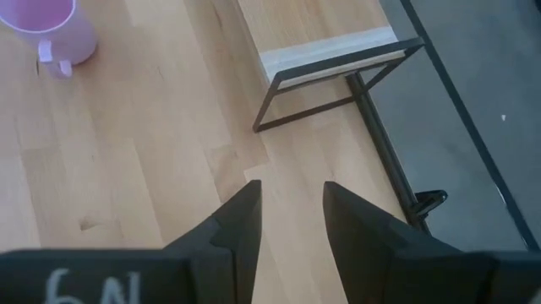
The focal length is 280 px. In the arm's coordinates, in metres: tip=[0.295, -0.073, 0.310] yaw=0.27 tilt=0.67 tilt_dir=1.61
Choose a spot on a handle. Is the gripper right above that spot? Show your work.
Handle: at (59, 67)
Spot straight below the gripper: (239, 224)
Offset right in the picture ≈ -0.265 m
Offset up in the picture ≈ 0.208 m
Picture right, in the arm's axes = (cos(yaw), sin(yaw)) = (cos(0.27), sin(0.27)) = (0.964, 0.267)
Picture up, in the arm's axes = (-sin(yaw), cos(yaw)) = (-0.267, 0.964)
Move = offset right × picture right + offset up × picture up = -0.265 × (0.964, 0.267) + 0.208 × (-0.267, 0.964) = (-0.311, 0.130) m
Goal = tip + move = (0.295, -0.073) + (-0.311, 0.130) = (-0.016, 0.057) m
Length of the move = √((-0.311)² + 0.130²) = 0.337 m
Lined up (within 0.02 m)? 0.337 ≥ 0.02, so no
